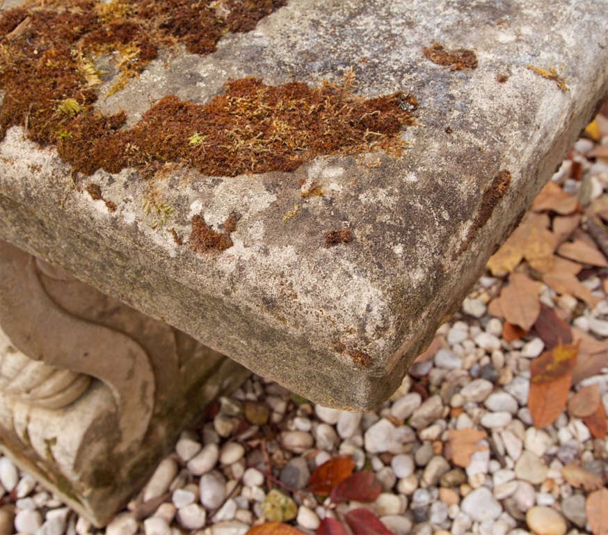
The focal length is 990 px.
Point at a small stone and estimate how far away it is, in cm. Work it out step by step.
Pixel: (161, 479)
Edges: (145, 501), (174, 460)
Apparent size = sqrt((174 - 145)^2 + (501 - 460)^2) = 50 px
Real size: about 6.7 cm
Depth = focal length * real size / apparent size = 990 * 6.7 / 50 = 132.7 cm
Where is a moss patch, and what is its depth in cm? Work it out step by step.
Pixel: (451, 57)
Edges: (422, 51), (476, 63)
Apparent size = sqrt((476 - 422)^2 + (63 - 51)^2) = 55 px
Real size: about 5.4 cm
Depth = focal length * real size / apparent size = 990 * 5.4 / 55 = 97.2 cm
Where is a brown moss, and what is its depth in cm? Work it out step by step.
Pixel: (486, 207)
Edges: (455, 257), (507, 171)
Apparent size = sqrt((507 - 455)^2 + (257 - 171)^2) = 100 px
Real size: about 9.0 cm
Depth = focal length * real size / apparent size = 990 * 9.0 / 100 = 89.1 cm
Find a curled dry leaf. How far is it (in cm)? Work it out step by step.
Pixel: (551, 383)
Edges: (538, 426), (562, 345)
Apparent size = sqrt((562 - 538)^2 + (426 - 345)^2) = 84 px
Real size: about 11.6 cm
Depth = focal length * real size / apparent size = 990 * 11.6 / 84 = 136.7 cm
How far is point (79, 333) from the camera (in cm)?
116.8
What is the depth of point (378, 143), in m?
0.893
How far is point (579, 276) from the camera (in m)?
1.555
